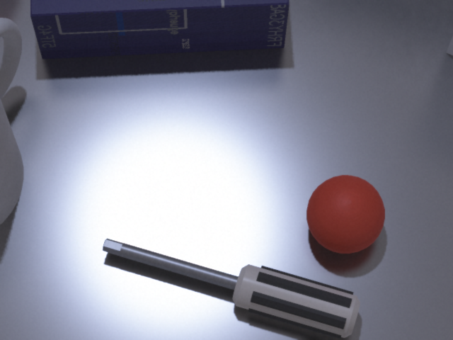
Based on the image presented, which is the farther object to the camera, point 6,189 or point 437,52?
point 437,52

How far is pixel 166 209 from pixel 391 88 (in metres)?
0.15

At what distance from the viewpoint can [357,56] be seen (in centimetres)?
83.1

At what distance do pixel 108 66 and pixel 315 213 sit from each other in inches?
6.17

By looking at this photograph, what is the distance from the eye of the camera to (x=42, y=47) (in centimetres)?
81.2

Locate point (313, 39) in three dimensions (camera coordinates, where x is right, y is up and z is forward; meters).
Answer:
(0.051, 0.077, 0.834)

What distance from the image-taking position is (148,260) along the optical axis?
0.77 metres

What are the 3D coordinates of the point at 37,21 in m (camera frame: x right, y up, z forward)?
(-0.104, 0.081, 0.780)

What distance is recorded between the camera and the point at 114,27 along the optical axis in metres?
0.79

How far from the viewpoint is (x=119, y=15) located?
0.78 m

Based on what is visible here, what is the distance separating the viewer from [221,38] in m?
0.81

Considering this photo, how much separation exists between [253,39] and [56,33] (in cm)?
11.3

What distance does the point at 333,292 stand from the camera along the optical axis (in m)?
0.76

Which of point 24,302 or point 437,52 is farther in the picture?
point 437,52

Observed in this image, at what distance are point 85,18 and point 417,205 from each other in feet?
0.70

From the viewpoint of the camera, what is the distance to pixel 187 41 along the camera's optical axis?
0.81 m

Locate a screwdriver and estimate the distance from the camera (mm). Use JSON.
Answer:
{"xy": [265, 291], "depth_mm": 758}
